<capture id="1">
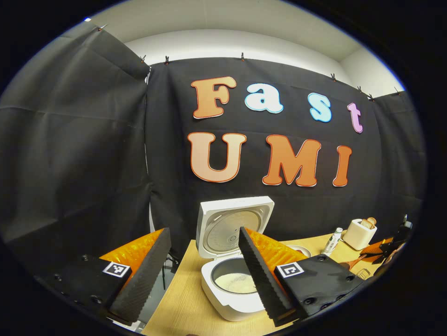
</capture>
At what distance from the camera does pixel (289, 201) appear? About 81.5 centimetres
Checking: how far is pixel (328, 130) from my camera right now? About 76.4 centimetres
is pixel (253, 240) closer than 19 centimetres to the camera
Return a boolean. True
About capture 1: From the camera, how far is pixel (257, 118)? About 79.4 centimetres
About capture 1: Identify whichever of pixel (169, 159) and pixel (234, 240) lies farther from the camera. Pixel (169, 159)
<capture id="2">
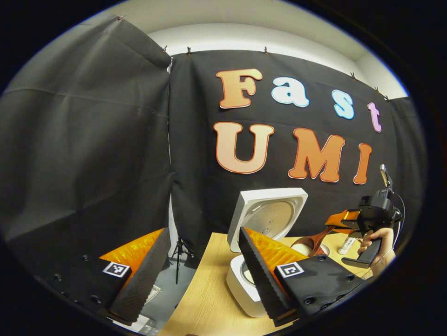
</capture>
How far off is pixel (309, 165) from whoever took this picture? About 74.8 centimetres
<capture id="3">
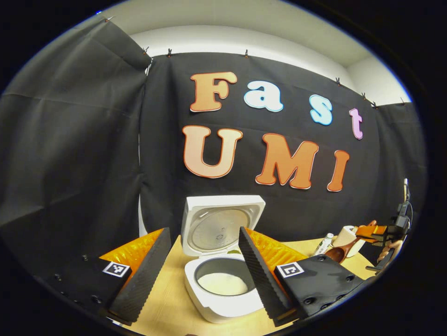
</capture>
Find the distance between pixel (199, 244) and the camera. About 38.8 centimetres
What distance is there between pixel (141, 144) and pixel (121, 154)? About 17.3 centimetres
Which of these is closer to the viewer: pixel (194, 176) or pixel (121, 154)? Pixel (121, 154)
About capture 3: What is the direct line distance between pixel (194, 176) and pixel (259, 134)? About 45.6 centimetres
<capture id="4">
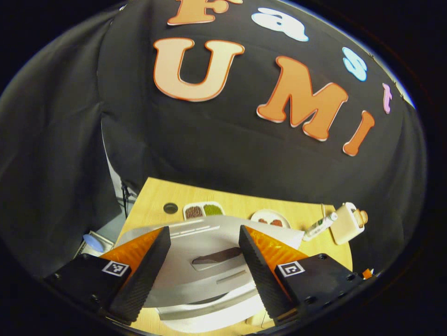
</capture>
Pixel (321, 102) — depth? About 44.3 centimetres
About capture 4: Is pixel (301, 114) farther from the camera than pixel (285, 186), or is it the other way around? Pixel (285, 186)
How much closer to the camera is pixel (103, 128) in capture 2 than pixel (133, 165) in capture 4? 36.8 centimetres
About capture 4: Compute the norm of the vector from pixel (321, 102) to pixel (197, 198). About 68.6 centimetres
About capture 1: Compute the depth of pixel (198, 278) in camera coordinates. About 44.8 centimetres
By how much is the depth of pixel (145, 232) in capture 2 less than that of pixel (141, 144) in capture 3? 18.1 centimetres
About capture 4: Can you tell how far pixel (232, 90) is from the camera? About 46.0 centimetres
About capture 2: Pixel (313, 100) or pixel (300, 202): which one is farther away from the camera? Pixel (313, 100)
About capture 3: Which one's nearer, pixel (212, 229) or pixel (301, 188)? Pixel (212, 229)
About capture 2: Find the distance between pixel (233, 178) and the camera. About 86.8 centimetres
